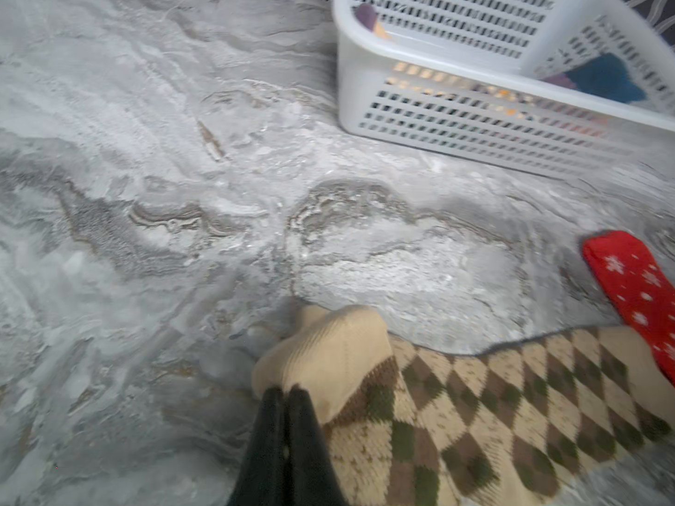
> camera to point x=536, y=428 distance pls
The depth is 23.6 centimeters.
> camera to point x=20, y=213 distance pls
It's roughly 18.0 centimeters from the lens.
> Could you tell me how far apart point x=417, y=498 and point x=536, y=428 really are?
roughly 10.8 centimeters
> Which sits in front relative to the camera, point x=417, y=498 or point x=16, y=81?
Looks like point x=417, y=498.
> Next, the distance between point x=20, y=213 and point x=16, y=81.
About 13.1 centimeters.
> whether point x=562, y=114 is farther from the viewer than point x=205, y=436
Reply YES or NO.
YES
